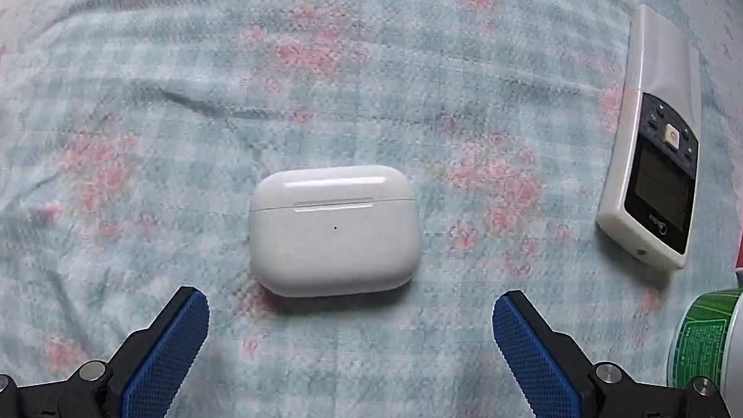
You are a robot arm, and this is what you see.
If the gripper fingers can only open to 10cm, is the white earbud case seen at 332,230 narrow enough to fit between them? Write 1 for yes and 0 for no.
1
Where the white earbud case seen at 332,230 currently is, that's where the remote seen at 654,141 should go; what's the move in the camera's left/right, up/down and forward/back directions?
15.1cm to the left; 3.6cm down; 1.8cm back
